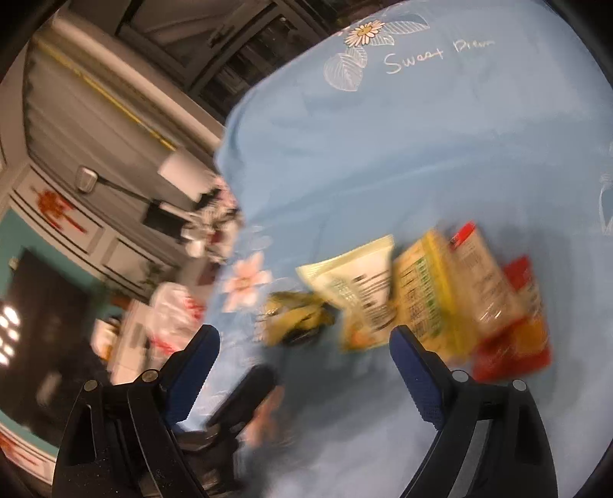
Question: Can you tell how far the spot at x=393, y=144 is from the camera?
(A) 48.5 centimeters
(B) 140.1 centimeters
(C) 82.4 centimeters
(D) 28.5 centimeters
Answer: D

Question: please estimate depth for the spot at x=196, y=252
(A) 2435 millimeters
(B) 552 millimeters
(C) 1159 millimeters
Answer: B

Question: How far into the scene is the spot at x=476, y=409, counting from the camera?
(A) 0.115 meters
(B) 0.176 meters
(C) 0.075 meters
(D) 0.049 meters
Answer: D

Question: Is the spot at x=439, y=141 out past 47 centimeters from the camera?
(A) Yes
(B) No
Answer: B

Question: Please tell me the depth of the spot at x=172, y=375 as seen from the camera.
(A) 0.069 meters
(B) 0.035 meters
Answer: A

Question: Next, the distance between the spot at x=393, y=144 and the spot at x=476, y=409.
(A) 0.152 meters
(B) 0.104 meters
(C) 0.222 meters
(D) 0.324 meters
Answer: D

